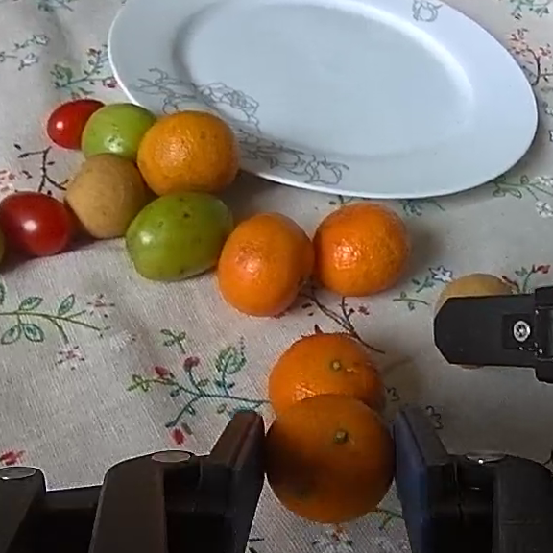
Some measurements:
Input: From which side of the photo should a sideways-moving cover start so that the green fruit near (176, 237) stays visible longer than the red tomato near (36, 225), left or right?
Options: left | right
Output: left
Input: Which way should the brown fruit near (106, 194) slide to reach the nearer side edge of the photo, right or left?
Options: right | left
Output: left
Input: Suppose the red tomato near (36, 225) gets flicked horizontally so it crosses the whole picture before leaving. Does it go right or left?
Options: right | left
Output: right
